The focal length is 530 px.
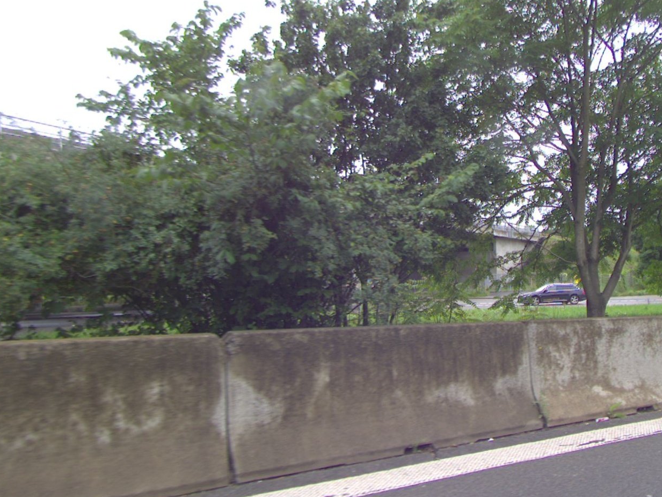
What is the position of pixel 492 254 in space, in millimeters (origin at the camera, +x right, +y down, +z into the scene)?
(4062, 147, 13003)

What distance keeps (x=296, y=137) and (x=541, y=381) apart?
11.3 ft

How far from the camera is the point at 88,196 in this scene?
5.69m

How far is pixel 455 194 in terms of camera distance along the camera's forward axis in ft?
24.0

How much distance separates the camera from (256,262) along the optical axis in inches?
249

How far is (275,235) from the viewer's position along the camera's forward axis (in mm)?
6713

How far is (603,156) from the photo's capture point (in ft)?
38.7

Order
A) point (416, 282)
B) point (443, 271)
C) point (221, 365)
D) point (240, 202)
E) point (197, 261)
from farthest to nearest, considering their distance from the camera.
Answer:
point (416, 282), point (443, 271), point (197, 261), point (240, 202), point (221, 365)

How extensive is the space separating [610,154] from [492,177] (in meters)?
4.41

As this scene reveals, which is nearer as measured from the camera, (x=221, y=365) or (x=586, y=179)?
(x=221, y=365)

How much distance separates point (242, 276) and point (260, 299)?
620 millimetres

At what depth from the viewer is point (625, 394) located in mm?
5415

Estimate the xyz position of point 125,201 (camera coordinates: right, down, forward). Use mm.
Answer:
(-2284, -500, 6242)

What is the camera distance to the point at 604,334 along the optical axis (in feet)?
18.3

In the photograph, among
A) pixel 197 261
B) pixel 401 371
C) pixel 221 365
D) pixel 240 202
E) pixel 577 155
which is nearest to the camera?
pixel 221 365

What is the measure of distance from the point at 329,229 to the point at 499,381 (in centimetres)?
251

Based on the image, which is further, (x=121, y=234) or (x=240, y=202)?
(x=121, y=234)

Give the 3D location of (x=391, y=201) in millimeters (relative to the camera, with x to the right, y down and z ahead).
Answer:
(784, -588, 6858)

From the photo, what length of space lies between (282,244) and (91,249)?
2.13m

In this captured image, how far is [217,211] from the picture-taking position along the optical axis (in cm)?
575

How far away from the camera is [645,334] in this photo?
5863 millimetres

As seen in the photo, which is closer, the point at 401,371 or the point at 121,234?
the point at 401,371

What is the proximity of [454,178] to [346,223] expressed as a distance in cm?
148
